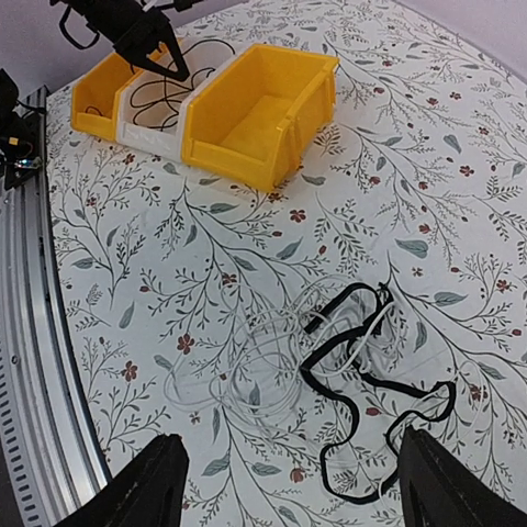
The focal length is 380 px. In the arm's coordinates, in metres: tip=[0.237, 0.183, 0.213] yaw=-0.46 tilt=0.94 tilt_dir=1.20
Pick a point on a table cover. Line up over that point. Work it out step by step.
Table cover: at (448, 189)
Spot straight below the gripper: (320, 448)
Offset right in the picture ~ 0.154 m
Offset up in the picture ~ 0.246 m
Picture right, in the arm's axes = (cos(yaw), sin(yaw)) = (cos(-0.46), sin(-0.46)) = (0.896, -0.444)
Picture up, in the arm's axes = (-sin(yaw), cos(yaw)) = (0.444, 0.896)
Move = offset right * picture right + offset up * picture up = 0.154 * (0.896, -0.444) + 0.246 * (0.444, 0.896) = (0.247, 0.152) m
Target = tip + move = (0.237, 0.183) + (0.247, 0.152) = (0.484, 0.335) m
Distance to move = sqrt(0.247**2 + 0.152**2) = 0.290 m
Lined up already (within 0.02 m)? 0.290 >= 0.02, so no
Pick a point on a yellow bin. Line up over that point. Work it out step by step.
Yellow bin: at (253, 121)
Spot straight below the gripper: (320, 448)
Offset right in the picture ~ -0.063 m
Offset up in the picture ~ 0.377 m
Picture right, in the arm's axes = (cos(yaw), sin(yaw)) = (cos(-0.46), sin(-0.46)) = (0.896, -0.444)
Picture up, in the arm's axes = (-sin(yaw), cos(yaw)) = (0.444, 0.896)
Move = offset right * picture right + offset up * picture up = -0.063 * (0.896, -0.444) + 0.377 * (0.444, 0.896) = (0.111, 0.366) m
Target = tip + move = (0.237, 0.183) + (0.111, 0.366) = (0.348, 0.549) m
Distance to move = sqrt(0.111**2 + 0.366**2) = 0.382 m
Lined up already (within 0.02 m)? 0.382 >= 0.02, so no
